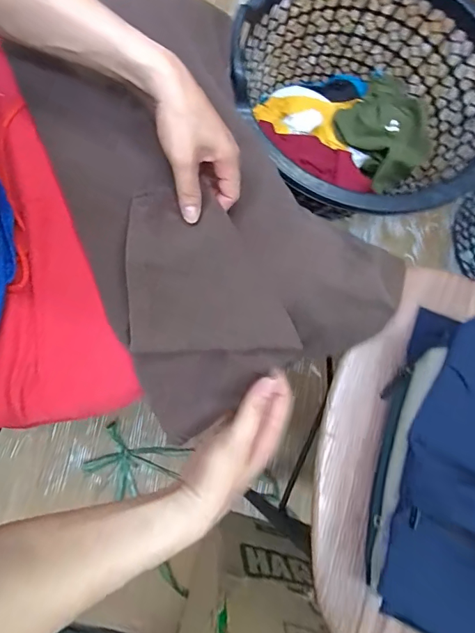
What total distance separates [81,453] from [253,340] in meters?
0.642

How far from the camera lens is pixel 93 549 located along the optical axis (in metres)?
0.356

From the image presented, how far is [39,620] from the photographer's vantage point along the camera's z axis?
33.4 centimetres

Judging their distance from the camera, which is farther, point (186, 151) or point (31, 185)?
point (31, 185)

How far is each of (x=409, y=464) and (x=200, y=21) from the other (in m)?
0.551

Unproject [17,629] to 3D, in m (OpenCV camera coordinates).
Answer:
(-0.156, 0.201, 0.328)

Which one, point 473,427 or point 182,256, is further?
point 473,427

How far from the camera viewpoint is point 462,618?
421mm

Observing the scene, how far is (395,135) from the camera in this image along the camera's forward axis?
767 mm

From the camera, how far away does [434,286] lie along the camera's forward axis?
0.482 m

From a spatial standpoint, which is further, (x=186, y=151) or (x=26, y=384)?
(x=26, y=384)

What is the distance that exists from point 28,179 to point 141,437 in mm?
622

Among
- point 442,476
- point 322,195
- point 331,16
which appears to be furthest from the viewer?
point 331,16

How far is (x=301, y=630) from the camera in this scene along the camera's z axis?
0.656 metres

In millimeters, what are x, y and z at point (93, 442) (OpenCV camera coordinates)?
(-300, 225, 872)

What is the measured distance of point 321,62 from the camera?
799 millimetres

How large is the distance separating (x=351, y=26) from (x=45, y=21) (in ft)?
2.236

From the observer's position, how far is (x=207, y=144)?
32.5 cm

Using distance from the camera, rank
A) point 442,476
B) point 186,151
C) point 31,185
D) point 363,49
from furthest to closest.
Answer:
point 363,49, point 442,476, point 31,185, point 186,151

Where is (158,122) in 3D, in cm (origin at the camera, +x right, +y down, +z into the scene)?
(-7.1, -17.6, 31.3)

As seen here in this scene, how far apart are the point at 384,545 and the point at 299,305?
225 mm

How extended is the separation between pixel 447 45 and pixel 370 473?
2.344ft

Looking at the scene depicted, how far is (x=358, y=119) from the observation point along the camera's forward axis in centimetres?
77.4
